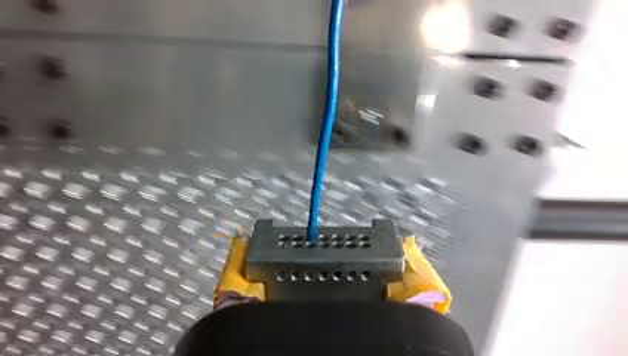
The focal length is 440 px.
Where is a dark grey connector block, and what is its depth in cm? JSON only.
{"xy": [338, 267], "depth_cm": 11.3}
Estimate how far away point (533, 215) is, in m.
0.29
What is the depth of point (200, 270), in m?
0.26
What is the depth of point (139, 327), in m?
0.28
